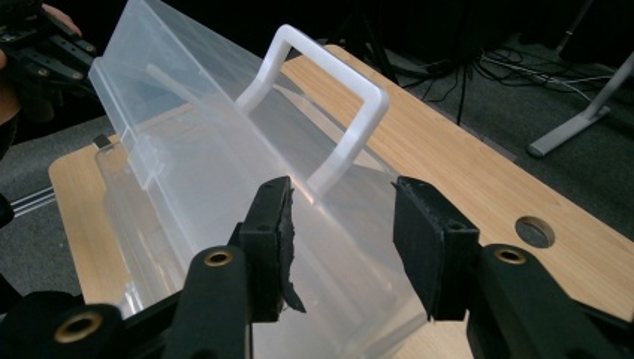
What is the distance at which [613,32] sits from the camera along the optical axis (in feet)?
5.297

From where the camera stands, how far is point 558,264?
40.4 cm

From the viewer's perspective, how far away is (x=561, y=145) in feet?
4.594

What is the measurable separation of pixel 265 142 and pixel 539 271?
11.5 centimetres

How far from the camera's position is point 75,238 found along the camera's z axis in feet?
1.452

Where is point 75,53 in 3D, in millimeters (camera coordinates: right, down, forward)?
(-214, -113, 286)

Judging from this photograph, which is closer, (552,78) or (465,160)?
(465,160)

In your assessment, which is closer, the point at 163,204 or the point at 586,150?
the point at 163,204

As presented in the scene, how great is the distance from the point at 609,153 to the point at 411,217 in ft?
5.798

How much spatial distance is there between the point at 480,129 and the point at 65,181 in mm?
1523

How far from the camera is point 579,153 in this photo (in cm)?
137.0

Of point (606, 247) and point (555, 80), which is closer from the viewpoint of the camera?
point (606, 247)

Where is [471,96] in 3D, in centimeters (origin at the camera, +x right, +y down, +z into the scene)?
(78.2, -42.1, 162.1)

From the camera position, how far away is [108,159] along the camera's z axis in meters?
0.530

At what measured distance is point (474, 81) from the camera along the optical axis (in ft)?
5.571

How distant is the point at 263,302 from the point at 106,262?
439 mm

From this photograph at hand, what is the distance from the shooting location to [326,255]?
0.103 metres
